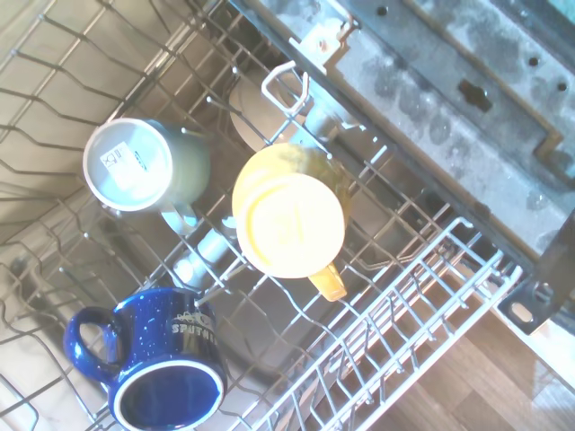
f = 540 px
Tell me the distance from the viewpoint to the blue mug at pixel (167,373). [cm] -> About 44.4 cm
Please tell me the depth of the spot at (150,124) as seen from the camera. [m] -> About 0.433 m
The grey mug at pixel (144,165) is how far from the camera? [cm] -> About 44.1 cm
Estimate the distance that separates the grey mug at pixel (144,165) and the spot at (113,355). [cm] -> About 15.3 cm
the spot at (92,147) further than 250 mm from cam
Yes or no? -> Yes
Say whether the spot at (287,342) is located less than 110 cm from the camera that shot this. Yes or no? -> Yes
